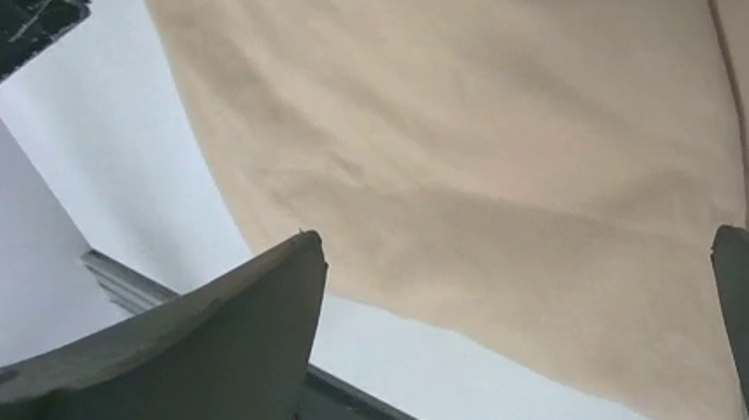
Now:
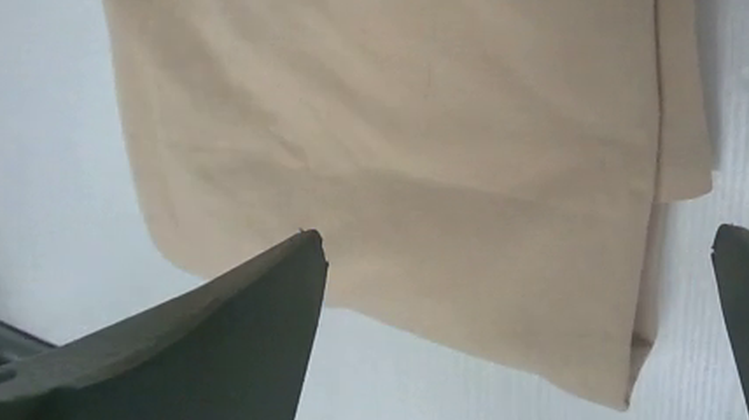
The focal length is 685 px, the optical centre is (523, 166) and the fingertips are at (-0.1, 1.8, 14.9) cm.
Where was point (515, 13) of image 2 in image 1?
[535, 7]
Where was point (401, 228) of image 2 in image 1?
[468, 250]
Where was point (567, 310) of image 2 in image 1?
[659, 345]
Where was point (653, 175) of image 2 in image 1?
[742, 189]
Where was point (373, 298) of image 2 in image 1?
[461, 322]
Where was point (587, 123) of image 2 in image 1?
[647, 134]
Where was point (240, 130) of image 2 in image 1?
[297, 150]
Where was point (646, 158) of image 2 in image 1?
[727, 172]
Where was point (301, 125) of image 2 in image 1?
[352, 143]
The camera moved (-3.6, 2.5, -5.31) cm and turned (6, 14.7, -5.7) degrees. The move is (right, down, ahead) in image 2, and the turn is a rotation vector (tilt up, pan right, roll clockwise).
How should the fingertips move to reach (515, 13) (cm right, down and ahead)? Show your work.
In image 1: (535, 7)
Lens distortion: small
Corrected for the turn = (535, 7) rotated by (-6, -14.7, 5.7) degrees = (370, 71)
Disparity in x = 370 − 515 = -145 px
Pixels from centre = 370 − 523 = -153 px
Depth = (focal length × move right − pixels from centre × move ahead) / disparity = (685 × (-3.6) − (-153) × (-5.31)) / (-145) = (-2466 − 812.43) / (-145) = -3278.43 / (-145) = 22.6 cm
Right of the camera = (x − centre x) × depth / focal length = (515 − 523) × 22.6 / 685 = -0.3 cm
Down from the camera = (y − centre y) × depth / focal length = (13 − 166) × 22.6 / 685 = -5.0 cm
From the fingertips = (right, down, depth) − fingertips = (-0.3, -5.0, 22.6) − (-0.1, 1.8, 14.9) = (-0.2, -6.8, 7.7) cm
Between the fingers? no
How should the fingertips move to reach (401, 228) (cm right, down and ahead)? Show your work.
In image 1: (468, 250)
Lens distortion: small
Corrected for the turn = (468, 250) rotated by (-6, -14.7, 5.7) degrees = (268, 316)
Disparity in x = 268 − 401 = -133 px
Pixels from centre = 268 − 523 = -255 px
Depth = (focal length × move right − pixels from centre × move ahead) / disparity = (685 × (-3.6) − (-255) × (-5.31)) / (-133) = (-2466 − 1354.05) / (-133) = -3820.05 / (-133) = 28.7 cm
Right of the camera = (x − centre x) × depth / focal length = (401 − 523) × 28.7 / 685 = -5.1 cm
Down from the camera = (y − centre y) × depth / focal length = (228 − 166) × 28.7 / 685 = 2.6 cm
From the fingertips = (right, down, depth) − fingertips = (-5.1, 2.6, 28.7) − (-0.1, 1.8, 14.9) = (-5.0, 0.8, 13.8) cm
Between the fingers? no
